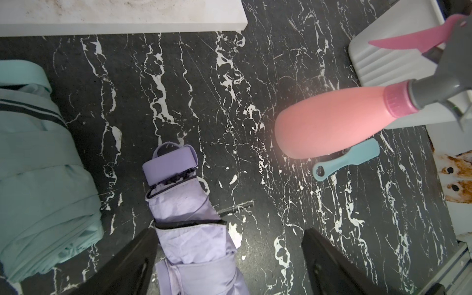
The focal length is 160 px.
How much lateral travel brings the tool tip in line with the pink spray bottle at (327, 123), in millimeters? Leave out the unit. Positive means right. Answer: +111
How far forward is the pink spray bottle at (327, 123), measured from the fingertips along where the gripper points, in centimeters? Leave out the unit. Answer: 11.7
